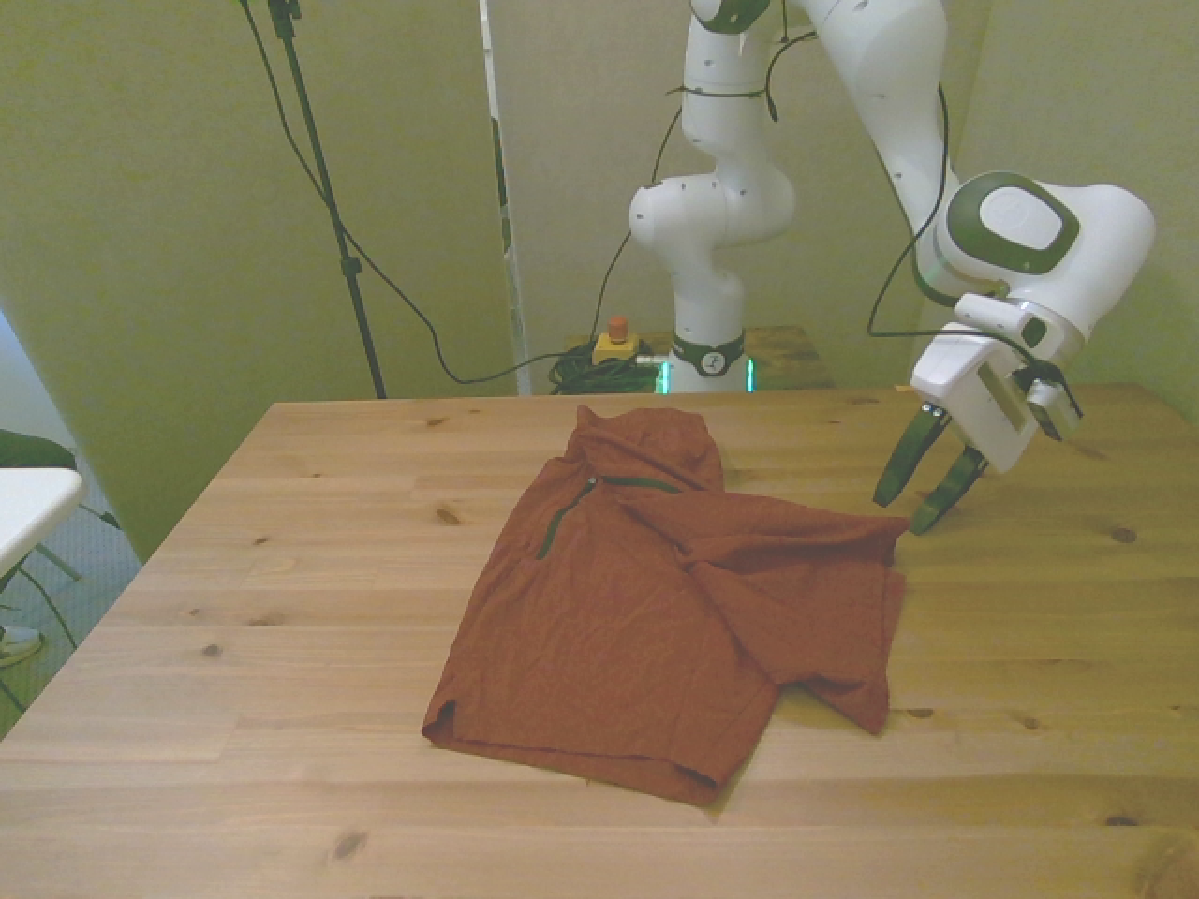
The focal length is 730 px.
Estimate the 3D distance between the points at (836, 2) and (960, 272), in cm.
28.6
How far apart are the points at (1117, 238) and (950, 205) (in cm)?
13.9
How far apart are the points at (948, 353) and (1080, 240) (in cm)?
16.1
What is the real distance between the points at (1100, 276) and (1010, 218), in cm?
9.1
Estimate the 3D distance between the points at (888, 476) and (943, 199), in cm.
32.6
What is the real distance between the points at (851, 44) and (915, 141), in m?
0.132
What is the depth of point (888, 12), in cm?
67.3
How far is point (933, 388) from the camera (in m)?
0.623
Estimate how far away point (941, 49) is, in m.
0.704
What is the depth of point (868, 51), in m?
0.694
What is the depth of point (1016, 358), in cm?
63.2
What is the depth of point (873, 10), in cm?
67.7
